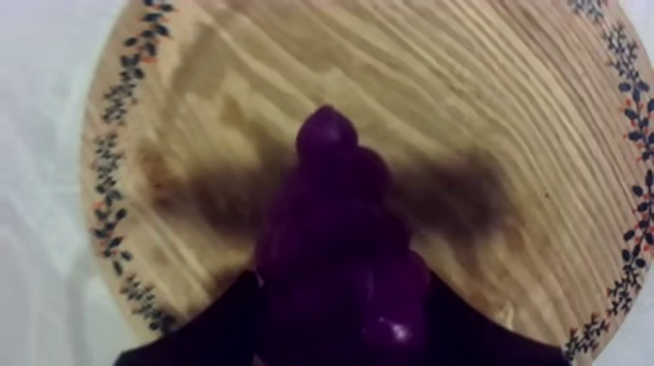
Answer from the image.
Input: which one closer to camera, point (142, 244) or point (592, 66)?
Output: point (592, 66)
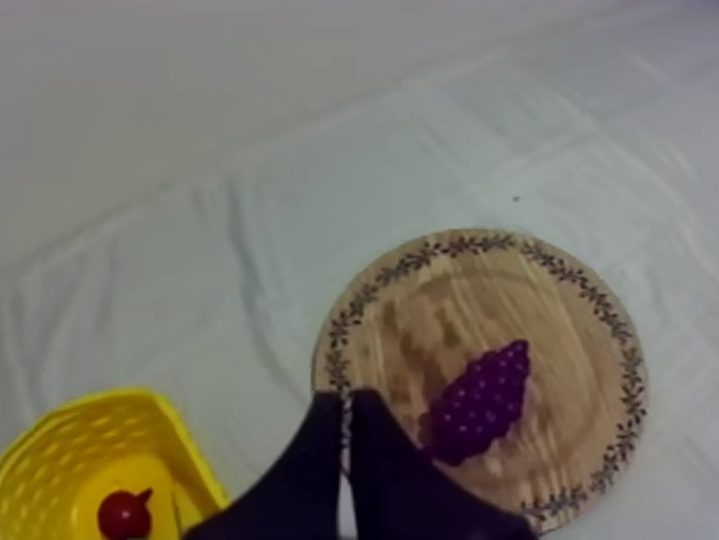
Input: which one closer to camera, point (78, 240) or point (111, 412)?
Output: point (111, 412)
